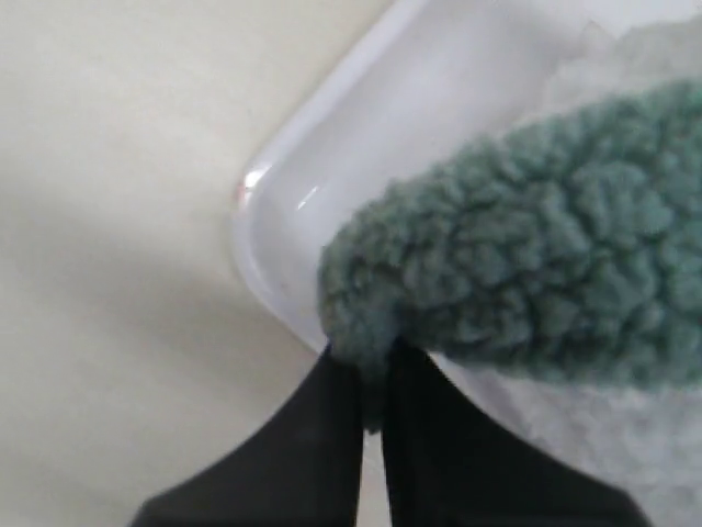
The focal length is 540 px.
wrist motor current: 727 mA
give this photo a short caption robot gripper at work over a tabletop
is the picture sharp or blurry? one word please blurry
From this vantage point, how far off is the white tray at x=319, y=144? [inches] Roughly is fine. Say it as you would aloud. seven inches
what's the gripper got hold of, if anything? it's pinching the end of a fluffy green piece of fabric.
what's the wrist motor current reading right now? 727 mA
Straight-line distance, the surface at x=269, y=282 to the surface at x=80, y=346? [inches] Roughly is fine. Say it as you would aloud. two inches
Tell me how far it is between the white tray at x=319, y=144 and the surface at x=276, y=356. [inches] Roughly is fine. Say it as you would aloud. three inches
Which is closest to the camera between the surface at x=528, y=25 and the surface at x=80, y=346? the surface at x=80, y=346
